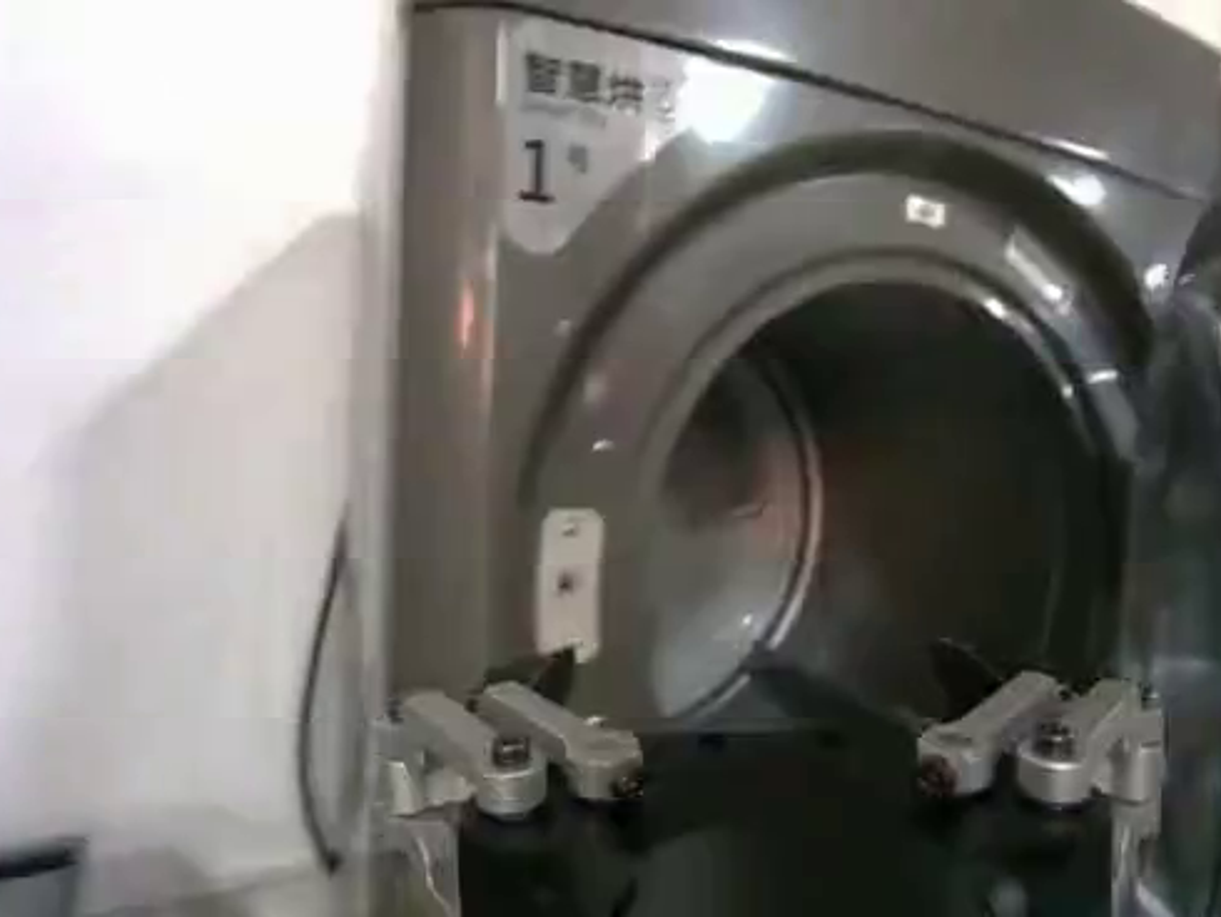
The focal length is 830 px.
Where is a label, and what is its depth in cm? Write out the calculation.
Location: (591, 83)
Edge pixels: (506, 132), (654, 154)
Size in pixels = sqrt((654 - 506)^2 + (154 - 132)^2) = 150 px
Physical size: about 8.0 cm
Distance from the camera = focal length * physical size / size in pixels = 830 * 8.0 / 150 = 44.3 cm
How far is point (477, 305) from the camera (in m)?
0.42
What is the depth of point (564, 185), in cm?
43.6
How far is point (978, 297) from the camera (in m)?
0.61
